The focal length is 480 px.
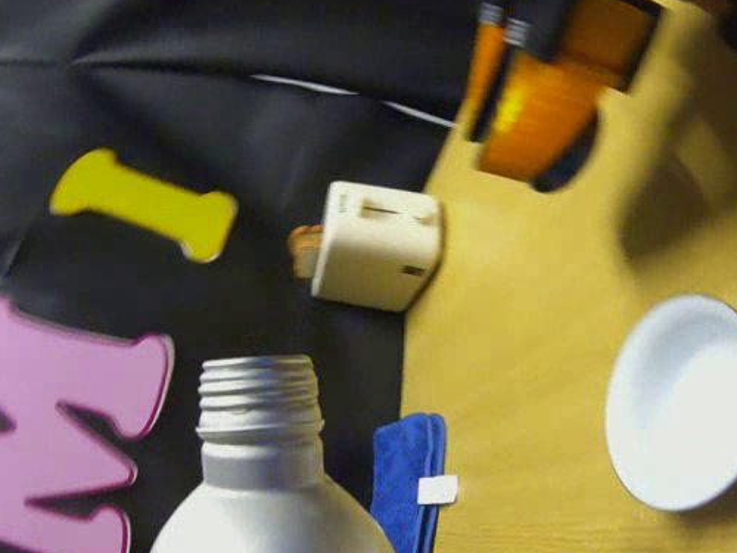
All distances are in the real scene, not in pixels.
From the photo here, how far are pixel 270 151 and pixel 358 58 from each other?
0.253 meters

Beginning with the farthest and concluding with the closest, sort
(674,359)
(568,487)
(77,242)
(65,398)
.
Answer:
(77,242)
(65,398)
(568,487)
(674,359)

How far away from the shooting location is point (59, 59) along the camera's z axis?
2.467 feet

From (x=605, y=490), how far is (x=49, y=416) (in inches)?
23.38

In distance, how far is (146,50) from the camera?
756 mm

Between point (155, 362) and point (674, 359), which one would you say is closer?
point (674, 359)

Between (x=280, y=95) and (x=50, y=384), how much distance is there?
676 mm

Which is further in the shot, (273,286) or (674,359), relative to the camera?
(273,286)

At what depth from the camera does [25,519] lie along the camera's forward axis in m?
0.369

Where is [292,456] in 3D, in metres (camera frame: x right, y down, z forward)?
(-0.014, 0.040, 0.086)

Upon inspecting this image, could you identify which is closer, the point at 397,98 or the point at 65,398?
the point at 65,398

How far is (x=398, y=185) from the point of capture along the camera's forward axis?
831 millimetres

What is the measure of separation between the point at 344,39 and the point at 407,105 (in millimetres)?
177

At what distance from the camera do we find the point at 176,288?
0.661 meters

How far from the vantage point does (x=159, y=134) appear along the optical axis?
79.2 centimetres

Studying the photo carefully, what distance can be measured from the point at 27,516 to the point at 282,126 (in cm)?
80.1

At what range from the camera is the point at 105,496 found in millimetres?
432

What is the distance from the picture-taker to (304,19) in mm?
728

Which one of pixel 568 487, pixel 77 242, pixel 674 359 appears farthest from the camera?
pixel 77 242

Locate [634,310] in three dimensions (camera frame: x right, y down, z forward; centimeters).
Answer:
(16.0, 1.3, 25.1)

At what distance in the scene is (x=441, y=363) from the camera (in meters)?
0.607

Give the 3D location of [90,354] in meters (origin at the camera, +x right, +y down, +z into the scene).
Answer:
(-0.365, 0.105, 0.536)
